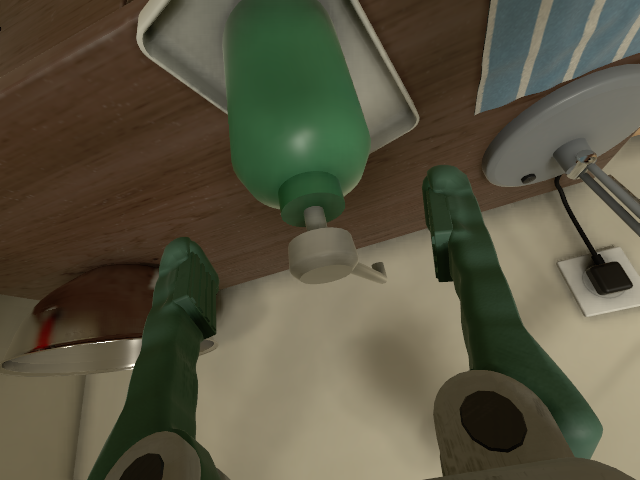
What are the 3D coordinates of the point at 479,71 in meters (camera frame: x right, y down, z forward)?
(0.132, -0.140, 0.256)

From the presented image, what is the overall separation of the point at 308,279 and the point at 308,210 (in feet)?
0.11

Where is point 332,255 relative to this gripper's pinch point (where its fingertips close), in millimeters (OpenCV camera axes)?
(9, 10, -10)

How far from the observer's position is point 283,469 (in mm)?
491

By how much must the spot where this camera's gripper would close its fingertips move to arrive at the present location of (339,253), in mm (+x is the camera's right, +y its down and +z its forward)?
(12, 10, -9)

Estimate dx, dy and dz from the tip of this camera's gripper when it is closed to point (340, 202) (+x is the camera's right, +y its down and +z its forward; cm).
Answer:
(1.3, -1.4, 1.3)

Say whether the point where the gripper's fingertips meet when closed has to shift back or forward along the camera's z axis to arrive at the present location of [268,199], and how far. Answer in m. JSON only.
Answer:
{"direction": "forward", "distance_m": 0.027}

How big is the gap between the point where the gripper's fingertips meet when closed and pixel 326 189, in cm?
2.0

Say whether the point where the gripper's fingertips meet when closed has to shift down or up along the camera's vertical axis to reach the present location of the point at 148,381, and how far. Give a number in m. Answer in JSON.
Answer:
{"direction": "down", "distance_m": 0.041}

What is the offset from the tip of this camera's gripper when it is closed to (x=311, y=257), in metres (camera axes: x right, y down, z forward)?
(0.000, 0.011, -0.010)

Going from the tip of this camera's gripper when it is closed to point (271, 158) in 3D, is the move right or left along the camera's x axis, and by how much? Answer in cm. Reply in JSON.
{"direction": "left", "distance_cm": 1.8}

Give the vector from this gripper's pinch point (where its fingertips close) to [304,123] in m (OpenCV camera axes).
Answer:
(-0.003, -0.046, -0.004)

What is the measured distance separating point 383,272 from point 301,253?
84 mm

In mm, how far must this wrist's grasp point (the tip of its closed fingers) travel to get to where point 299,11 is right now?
119

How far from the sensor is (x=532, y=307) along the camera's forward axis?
460 millimetres

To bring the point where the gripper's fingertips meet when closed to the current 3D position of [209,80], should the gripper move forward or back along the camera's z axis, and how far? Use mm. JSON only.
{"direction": "forward", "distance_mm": 78}

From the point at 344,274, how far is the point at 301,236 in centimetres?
2.8

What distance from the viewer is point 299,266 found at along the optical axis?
129mm

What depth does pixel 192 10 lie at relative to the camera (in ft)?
0.58

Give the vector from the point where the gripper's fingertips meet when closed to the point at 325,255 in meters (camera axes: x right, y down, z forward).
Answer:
(0.006, 0.010, -0.010)
